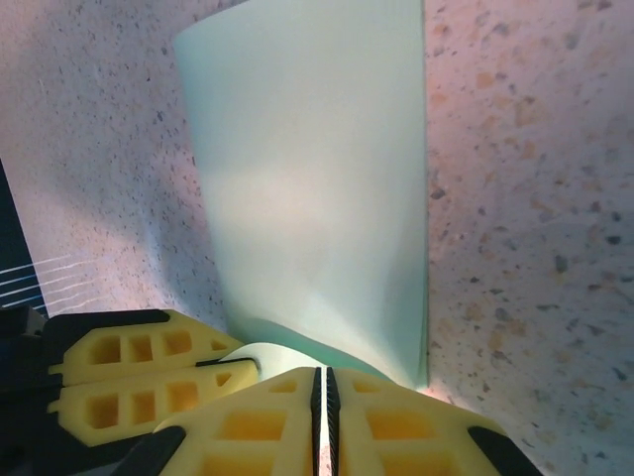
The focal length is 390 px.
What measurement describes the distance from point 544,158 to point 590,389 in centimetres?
4.3

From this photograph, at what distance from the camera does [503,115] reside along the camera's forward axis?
0.069 metres

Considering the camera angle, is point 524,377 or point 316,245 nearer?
point 524,377

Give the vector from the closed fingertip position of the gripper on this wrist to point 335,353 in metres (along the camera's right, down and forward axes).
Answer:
(0.004, 0.000, 0.027)

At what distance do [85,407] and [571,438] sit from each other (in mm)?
127

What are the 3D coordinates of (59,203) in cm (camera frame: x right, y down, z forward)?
(-23.0, -3.4, 34.2)

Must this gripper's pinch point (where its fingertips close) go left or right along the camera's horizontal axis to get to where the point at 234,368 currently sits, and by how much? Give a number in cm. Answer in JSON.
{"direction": "left", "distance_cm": 3.2}

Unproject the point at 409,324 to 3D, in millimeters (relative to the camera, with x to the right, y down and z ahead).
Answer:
(23, 21, 96)

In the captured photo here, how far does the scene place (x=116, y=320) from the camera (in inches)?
5.42

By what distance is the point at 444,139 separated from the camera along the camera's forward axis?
0.078m

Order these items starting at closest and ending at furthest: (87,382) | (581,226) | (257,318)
(581,226), (87,382), (257,318)

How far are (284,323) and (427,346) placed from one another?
5.7 centimetres

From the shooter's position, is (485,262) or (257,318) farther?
(257,318)

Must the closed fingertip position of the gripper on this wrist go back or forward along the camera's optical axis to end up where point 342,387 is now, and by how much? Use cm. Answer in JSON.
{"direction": "back", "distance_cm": 1.7}

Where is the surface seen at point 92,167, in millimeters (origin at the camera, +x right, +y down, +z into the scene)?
(-145, -48, 246)

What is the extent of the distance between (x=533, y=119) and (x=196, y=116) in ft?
0.375

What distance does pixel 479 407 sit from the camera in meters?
0.088

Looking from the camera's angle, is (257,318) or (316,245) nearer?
(316,245)

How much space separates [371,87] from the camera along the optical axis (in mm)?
87

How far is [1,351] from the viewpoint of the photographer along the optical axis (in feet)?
0.387

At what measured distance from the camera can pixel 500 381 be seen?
0.083 meters

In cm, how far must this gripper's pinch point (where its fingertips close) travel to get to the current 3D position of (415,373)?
2.4

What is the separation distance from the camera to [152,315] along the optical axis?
144 millimetres

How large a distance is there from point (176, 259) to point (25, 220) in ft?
1.542

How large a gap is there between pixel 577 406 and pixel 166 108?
6.40 inches

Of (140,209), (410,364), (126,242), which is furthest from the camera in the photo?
(126,242)

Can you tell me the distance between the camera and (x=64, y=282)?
42.1 cm
